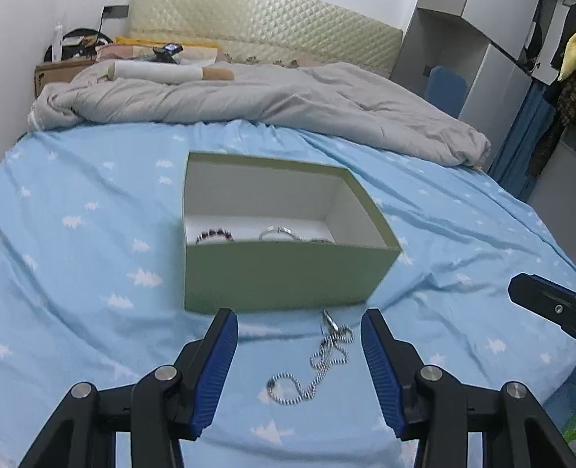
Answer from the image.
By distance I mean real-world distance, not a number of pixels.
Operator: How far is it from the point at (532, 80) over to the point at (446, 35)? Reply in plain English.
Robot: Close to 0.9 metres.
Operator: How far is it from the point at (419, 215) over to the point at (235, 373)? Reply in plain English.
Robot: Close to 0.5 metres.
Operator: How far is it from the point at (179, 59) over to the point at (443, 157)? Reply in plain English.
Robot: Close to 1.2 metres.
Operator: What distance is the point at (235, 373) from the camera at? Reply in plain English.
Robot: It's 0.3 metres away.
Operator: Under 0.5 metres from the camera, the point at (443, 157)? Return a boolean.
Robot: False
Operator: Which is further off, the point at (493, 147) or the point at (179, 59)? Reply in plain English.
Robot: The point at (493, 147).
Operator: Which of these two is further from the camera: the point at (419, 215), the point at (532, 80)? Reply in plain English.
Robot: My answer is the point at (532, 80).
